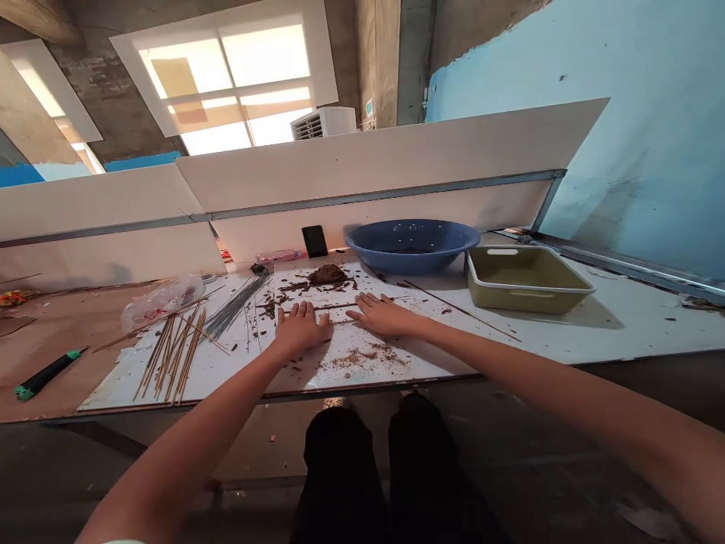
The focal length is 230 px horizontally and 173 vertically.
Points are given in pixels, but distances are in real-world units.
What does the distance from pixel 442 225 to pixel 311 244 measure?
478mm

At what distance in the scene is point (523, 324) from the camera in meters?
0.567

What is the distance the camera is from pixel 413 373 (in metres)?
0.425

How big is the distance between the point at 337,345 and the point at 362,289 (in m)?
0.250

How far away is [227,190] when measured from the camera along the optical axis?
692 millimetres

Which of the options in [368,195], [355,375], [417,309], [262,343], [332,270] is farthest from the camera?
[368,195]

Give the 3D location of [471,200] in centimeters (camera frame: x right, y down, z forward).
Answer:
(40.4, -36.7, 101.5)

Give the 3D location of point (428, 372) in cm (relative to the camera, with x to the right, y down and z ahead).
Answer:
(10.6, 22.4, 42.7)

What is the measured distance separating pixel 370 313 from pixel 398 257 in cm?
31.4

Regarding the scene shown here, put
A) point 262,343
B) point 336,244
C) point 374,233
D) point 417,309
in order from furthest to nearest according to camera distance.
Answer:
point 336,244, point 374,233, point 417,309, point 262,343

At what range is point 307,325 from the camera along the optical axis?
0.474 m

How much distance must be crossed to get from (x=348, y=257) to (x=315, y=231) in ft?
0.608

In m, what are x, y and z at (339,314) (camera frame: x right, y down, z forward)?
(-0.059, 0.137, 0.574)

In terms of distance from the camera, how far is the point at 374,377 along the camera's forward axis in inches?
16.18

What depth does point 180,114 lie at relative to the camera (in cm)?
301.2

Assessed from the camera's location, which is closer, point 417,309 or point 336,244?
point 417,309

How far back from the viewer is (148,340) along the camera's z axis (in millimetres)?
496

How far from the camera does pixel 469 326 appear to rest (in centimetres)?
54.5

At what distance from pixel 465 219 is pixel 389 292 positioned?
65.6cm

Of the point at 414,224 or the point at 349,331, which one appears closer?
the point at 349,331

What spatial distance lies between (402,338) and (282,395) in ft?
0.860

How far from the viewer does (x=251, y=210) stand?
766 mm

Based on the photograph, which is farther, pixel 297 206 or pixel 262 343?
pixel 297 206
